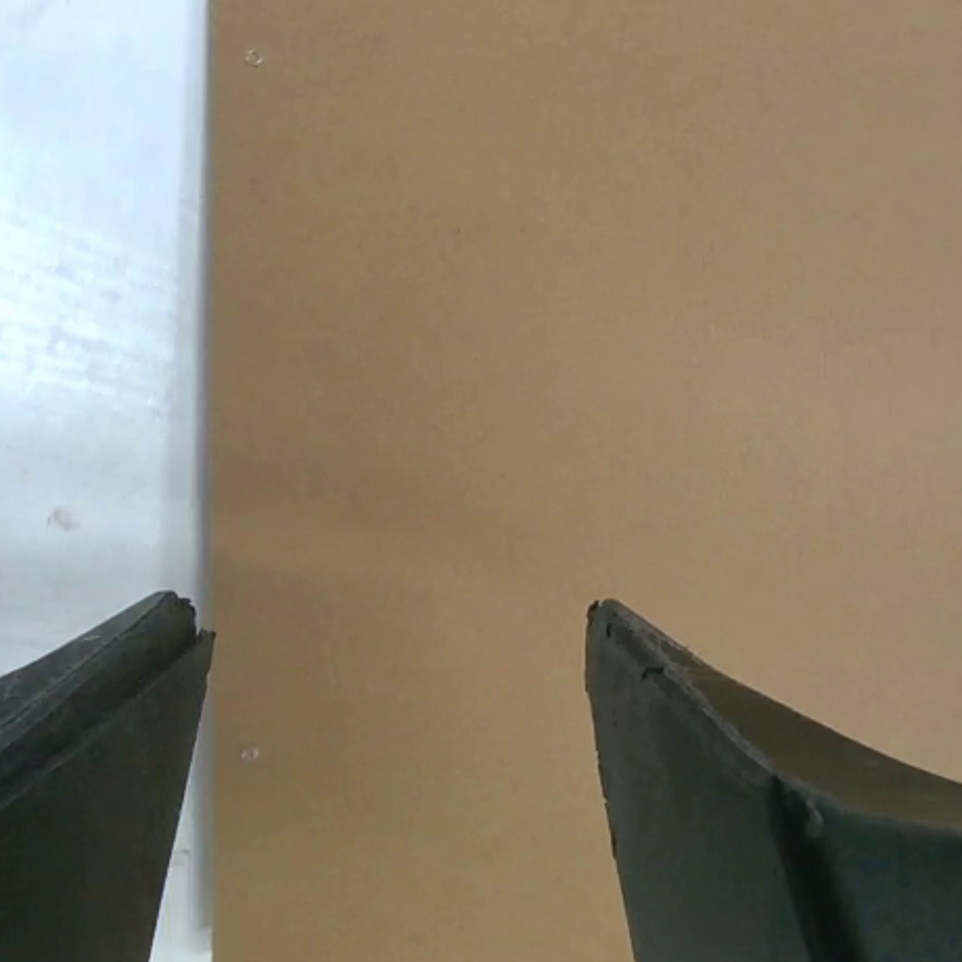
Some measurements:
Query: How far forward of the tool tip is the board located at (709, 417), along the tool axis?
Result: Estimated 0.116 m.
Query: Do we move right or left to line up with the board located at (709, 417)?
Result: Right, I think.
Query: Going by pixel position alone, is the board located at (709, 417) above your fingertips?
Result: Yes.
